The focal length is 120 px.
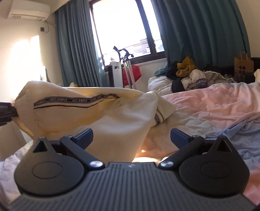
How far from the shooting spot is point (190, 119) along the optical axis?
1.200ft

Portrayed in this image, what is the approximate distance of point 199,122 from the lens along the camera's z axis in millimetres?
338

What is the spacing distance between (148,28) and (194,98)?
4.961 feet

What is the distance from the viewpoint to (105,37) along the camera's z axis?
68.82 inches

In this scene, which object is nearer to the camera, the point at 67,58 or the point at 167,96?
the point at 167,96

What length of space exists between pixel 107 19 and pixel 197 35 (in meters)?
1.422

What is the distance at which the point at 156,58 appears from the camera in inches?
63.09

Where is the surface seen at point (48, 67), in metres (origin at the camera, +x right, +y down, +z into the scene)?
(-1.408, -0.567, 1.602)

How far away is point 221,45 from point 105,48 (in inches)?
69.11

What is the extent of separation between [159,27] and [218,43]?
831 mm

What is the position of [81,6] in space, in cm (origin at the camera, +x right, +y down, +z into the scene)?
(-87.5, -161.3, 144.5)

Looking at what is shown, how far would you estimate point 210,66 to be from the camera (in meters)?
1.094

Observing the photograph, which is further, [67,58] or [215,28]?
[67,58]

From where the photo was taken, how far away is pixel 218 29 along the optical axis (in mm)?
1101

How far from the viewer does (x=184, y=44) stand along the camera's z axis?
1293 millimetres

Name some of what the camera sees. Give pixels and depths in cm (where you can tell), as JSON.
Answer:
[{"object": "cream sweater", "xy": [100, 117]}, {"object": "bed", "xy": [211, 104], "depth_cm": 39.5}]

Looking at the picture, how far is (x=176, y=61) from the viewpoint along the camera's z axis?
1.332 metres

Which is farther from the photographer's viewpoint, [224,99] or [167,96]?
[167,96]
